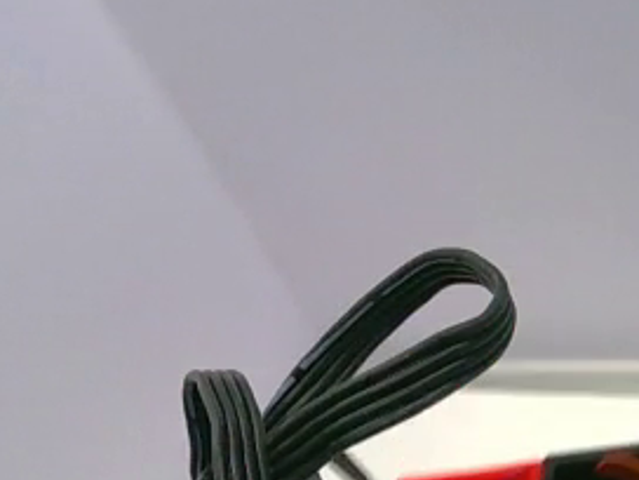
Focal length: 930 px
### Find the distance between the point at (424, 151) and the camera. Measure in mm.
approximately 802 millimetres

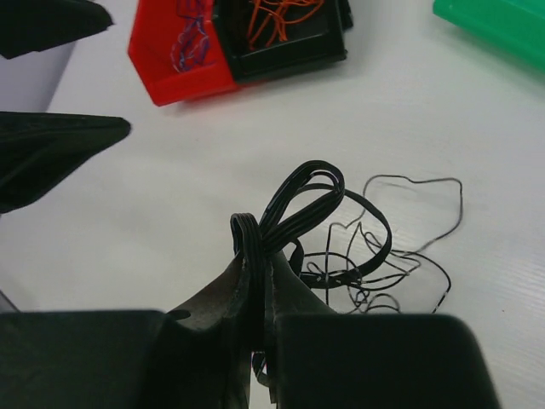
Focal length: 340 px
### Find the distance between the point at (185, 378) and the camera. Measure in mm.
approximately 41 millimetres

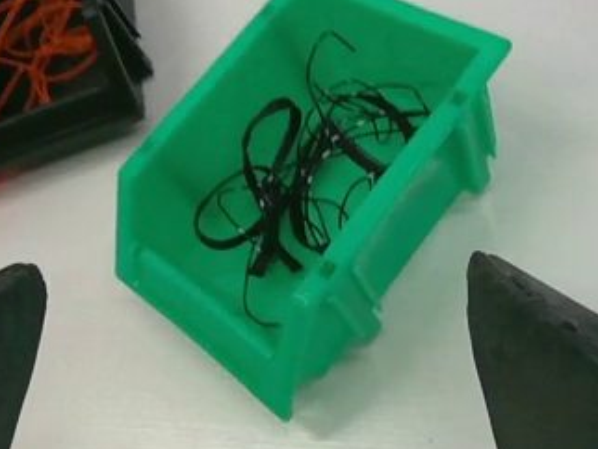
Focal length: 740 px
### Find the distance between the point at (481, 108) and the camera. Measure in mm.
approximately 315 millimetres

